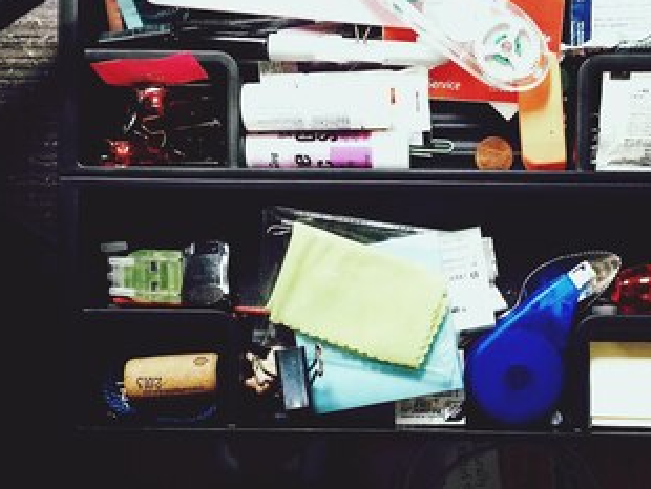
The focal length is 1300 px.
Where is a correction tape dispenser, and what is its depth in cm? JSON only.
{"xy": [463, 24], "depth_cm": 61.8}
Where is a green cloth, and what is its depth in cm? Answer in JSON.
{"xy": [358, 296], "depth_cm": 61.6}
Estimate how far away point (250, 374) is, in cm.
63.2
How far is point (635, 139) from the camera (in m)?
0.609
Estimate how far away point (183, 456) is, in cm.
70.5
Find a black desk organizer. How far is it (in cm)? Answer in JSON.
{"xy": [511, 202], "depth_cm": 63.3}
